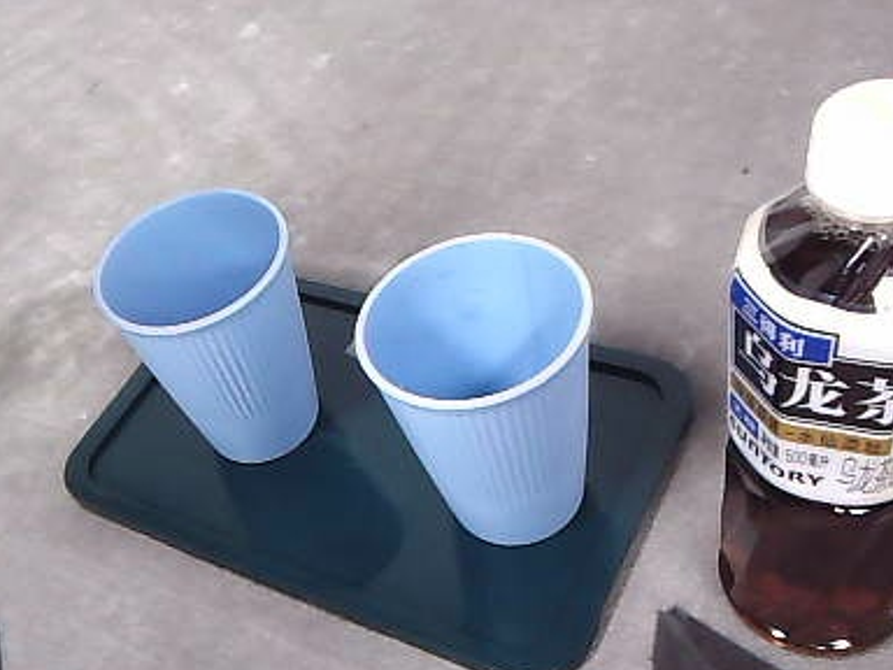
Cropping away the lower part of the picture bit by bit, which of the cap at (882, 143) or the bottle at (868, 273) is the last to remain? The cap
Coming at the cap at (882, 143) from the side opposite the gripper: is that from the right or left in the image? Right
